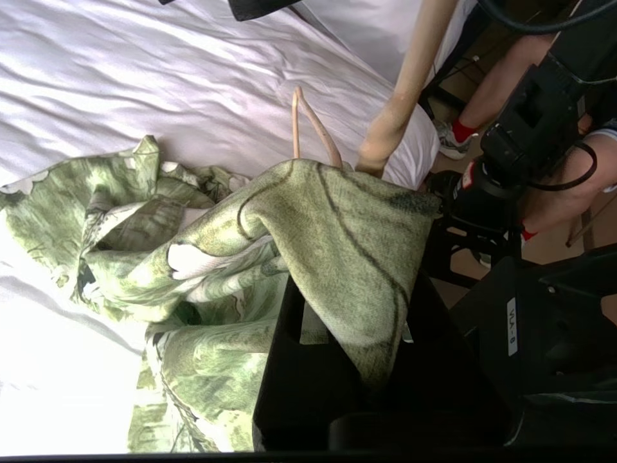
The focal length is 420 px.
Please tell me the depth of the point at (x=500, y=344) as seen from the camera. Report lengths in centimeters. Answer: About 27 centimeters.
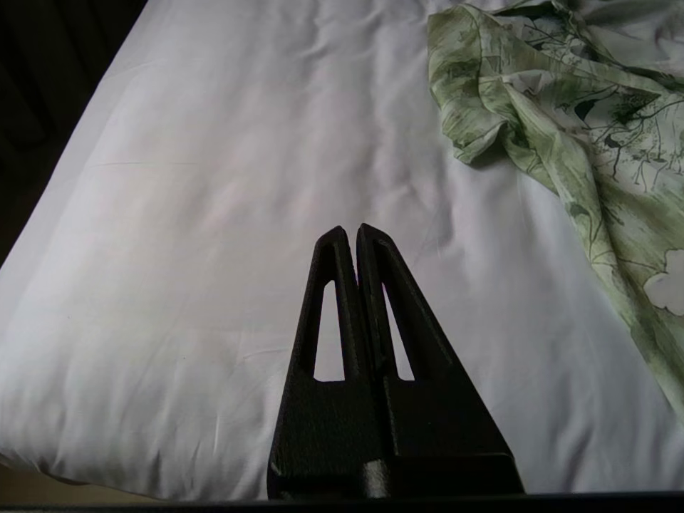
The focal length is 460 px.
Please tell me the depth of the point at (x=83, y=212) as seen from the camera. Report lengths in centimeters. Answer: About 33 centimeters.
